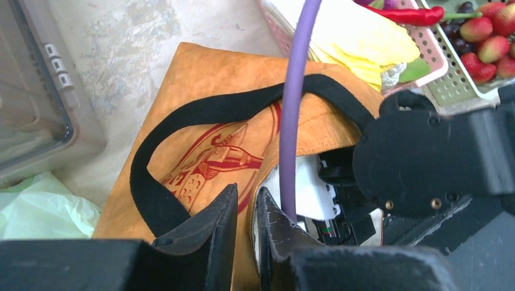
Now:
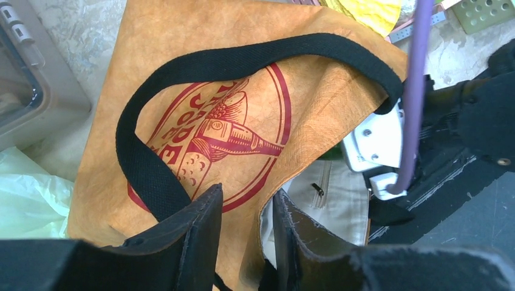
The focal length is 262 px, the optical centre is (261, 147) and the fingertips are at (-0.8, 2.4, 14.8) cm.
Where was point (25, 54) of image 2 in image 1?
[65, 97]
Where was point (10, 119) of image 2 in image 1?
[42, 151]
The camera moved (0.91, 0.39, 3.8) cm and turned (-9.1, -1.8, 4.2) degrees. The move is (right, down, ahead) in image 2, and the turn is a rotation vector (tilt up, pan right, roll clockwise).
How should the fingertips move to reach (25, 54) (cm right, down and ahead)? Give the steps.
Same point in image 1: (65, 97)
Lens distortion: small
With the camera's turn undone = (65, 97) rotated by (9.1, 1.8, -4.2) degrees = (66, 69)
Disparity in x = 66 - 25 = 41 px
Pixels from centre = 66 - 261 = -195 px
Depth = (focal length * move right - pixels from centre * move ahead) / disparity = (262 * 0.91 - (-195) * 3.8) / 41 = (238.42 - (-741)) / 41 = 979.42 / 41 = 23.9 cm
Right of the camera ~ -21.8 cm
Down from the camera ~ -8.7 cm
Offset = (right, down, depth) - fingertips = (-21.8, -8.7, 23.9) - (-0.8, 2.4, 14.8) = (-21.0, -11.1, 9.1) cm
Would closing now pinch that exact spot? no
